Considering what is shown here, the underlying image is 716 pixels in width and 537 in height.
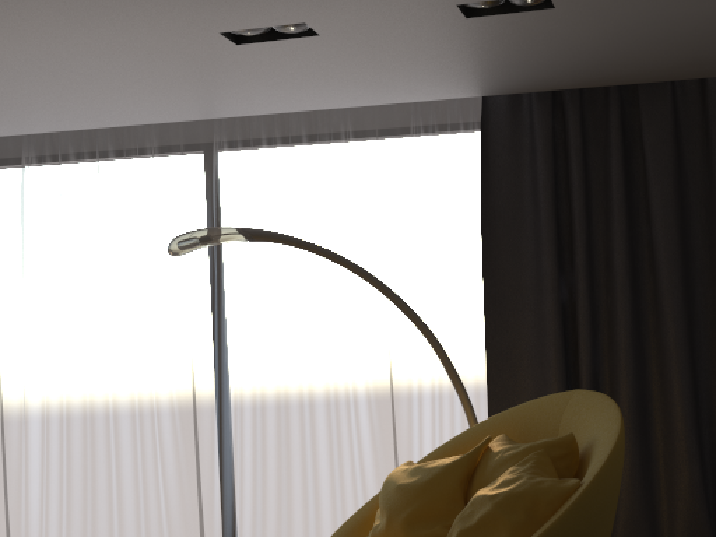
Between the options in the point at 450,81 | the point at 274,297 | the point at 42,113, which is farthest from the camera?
the point at 274,297

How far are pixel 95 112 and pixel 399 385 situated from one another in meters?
2.07

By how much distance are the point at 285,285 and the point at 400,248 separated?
26.1 inches

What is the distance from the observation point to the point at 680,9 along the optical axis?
4.87 meters

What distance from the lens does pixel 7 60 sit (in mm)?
5366

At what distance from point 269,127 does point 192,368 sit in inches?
54.7

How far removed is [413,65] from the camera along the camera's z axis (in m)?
5.58

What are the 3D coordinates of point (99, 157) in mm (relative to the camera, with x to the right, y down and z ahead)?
(-1407, -608, 7094)

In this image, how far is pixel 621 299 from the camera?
19.9ft

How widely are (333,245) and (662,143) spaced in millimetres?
1879

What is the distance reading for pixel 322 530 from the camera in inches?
261

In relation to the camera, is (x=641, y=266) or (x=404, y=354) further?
(x=404, y=354)

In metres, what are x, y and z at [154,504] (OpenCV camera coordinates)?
(-1.11, 1.30, 6.89)

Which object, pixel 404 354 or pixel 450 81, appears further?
pixel 404 354

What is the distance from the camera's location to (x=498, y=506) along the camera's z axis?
4.07 metres

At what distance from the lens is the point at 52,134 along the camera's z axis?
7.19m

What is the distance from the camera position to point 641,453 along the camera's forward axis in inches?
238

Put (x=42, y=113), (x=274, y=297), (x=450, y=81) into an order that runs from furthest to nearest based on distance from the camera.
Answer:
(x=274, y=297) → (x=42, y=113) → (x=450, y=81)

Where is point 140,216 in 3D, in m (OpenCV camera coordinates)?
(-1.19, -0.28, 7.07)

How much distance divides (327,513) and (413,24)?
288cm

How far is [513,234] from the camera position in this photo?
6.27 m

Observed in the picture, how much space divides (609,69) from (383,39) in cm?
120

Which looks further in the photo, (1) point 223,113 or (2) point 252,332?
(2) point 252,332
